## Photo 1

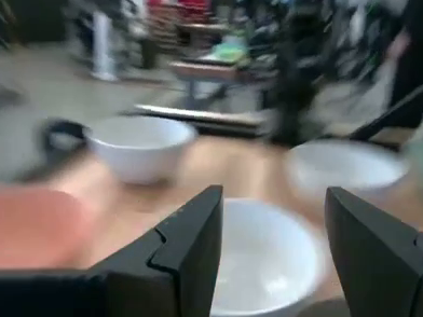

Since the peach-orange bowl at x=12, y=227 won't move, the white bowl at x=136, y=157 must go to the left in the image to meet it.
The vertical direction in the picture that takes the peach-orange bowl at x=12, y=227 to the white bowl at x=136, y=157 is up.
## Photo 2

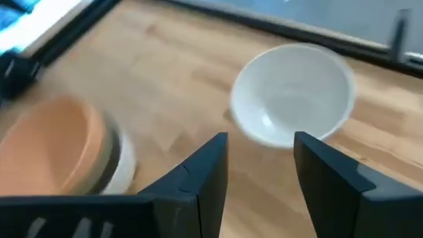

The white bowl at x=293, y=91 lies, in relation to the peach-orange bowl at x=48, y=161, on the right side of it in the image.
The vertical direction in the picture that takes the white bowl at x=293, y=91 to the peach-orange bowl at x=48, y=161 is down.
